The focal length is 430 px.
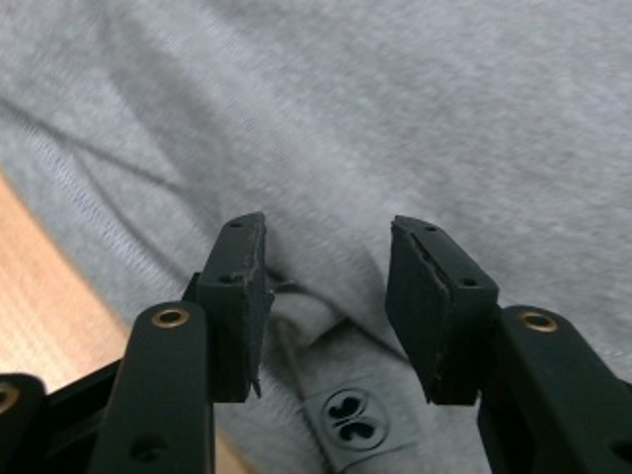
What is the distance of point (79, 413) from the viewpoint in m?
0.06

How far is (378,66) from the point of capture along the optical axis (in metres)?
0.17

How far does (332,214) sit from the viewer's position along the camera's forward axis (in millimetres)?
135

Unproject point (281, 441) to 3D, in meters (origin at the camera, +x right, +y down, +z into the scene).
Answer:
(-0.008, 0.046, 0.096)

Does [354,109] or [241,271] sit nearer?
[241,271]

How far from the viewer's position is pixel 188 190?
14.5 cm

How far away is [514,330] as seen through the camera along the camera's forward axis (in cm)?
7.1

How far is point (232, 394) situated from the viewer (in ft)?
0.25

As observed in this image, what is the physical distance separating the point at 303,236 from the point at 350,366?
0.137ft

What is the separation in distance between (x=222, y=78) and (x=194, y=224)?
0.07 m

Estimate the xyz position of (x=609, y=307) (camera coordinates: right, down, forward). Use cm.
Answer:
(8.7, 2.1, 13.2)

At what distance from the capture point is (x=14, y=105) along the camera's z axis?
0.14 metres

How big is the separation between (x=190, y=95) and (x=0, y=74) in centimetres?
6.7

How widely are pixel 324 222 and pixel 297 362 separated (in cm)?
4.4

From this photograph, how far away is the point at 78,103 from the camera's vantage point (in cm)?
15.7

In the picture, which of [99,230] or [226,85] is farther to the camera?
[226,85]

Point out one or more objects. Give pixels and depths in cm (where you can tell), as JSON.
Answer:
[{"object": "grey cloth", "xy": [429, 109], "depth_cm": 16.9}, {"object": "small dark button", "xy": [354, 415]}]
